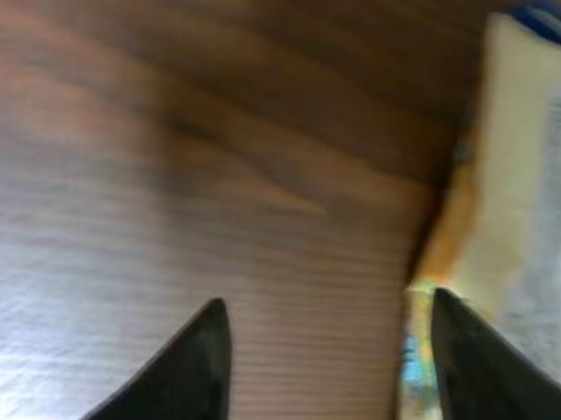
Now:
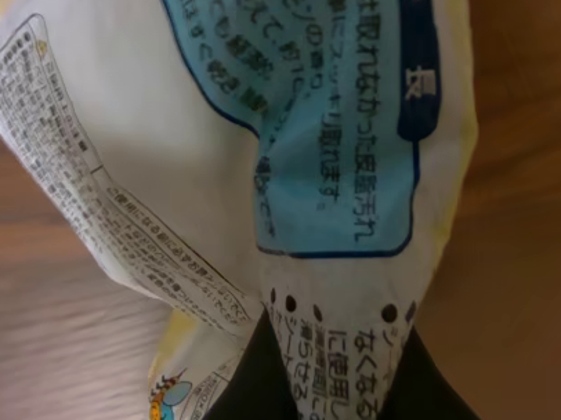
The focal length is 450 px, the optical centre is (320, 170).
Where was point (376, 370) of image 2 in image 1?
on the gripper
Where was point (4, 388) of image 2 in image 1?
[282, 305]
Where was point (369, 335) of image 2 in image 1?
moved
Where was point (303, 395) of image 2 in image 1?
on the gripper
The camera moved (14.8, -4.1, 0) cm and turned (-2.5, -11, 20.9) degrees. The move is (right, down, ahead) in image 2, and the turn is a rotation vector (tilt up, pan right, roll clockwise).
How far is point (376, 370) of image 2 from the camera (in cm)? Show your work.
In image 1: it moves with the camera, so can't triangulate
Depth by eye ~ 6.6 cm
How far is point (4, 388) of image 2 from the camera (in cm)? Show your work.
In image 1: (282, 305)
Lens distortion: small
Corrected for the turn = (282, 305) rotated by (2.5, 11, -20.9) degrees = (414, 275)
Disparity in x = 414 - 4 = 410 px
Pixels from centre = 414 - 320 = 94 px
Depth = (focal length * move right - pixels from centre * move ahead) / disparity = (450 * 14.8 - 94 * 0) / 410 = (6660 - 0) / 410 = 6660 / 410 = 16.2 cm
